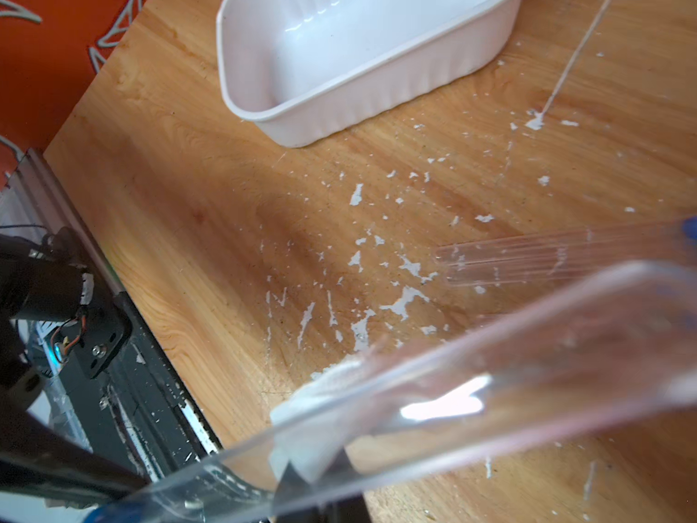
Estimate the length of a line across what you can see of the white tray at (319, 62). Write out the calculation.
True span ~ 21.0 cm
Opposite edges: (219, 73), (468, 73)
Span in pixels = 468 - 219 = 249 px
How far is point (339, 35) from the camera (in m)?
0.313
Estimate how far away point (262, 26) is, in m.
0.318
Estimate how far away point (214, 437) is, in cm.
27.5
